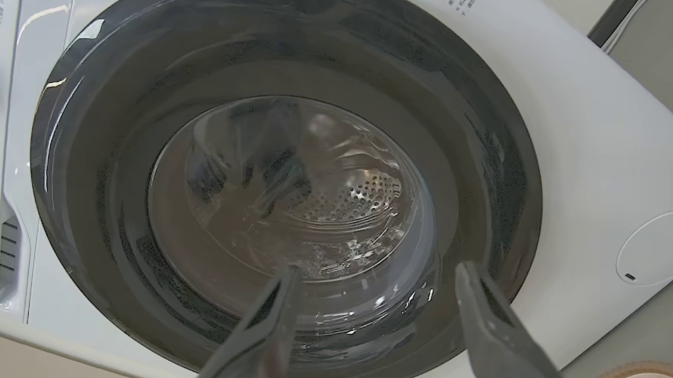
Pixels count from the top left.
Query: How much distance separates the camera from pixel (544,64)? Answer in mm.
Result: 311 mm from the camera.
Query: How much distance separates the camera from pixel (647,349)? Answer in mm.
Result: 449 mm from the camera.
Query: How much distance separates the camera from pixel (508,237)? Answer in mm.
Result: 341 mm from the camera.
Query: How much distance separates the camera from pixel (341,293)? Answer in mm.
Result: 487 mm from the camera.
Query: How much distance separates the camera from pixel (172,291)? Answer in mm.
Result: 455 mm from the camera.
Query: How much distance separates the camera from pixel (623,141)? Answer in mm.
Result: 337 mm from the camera.
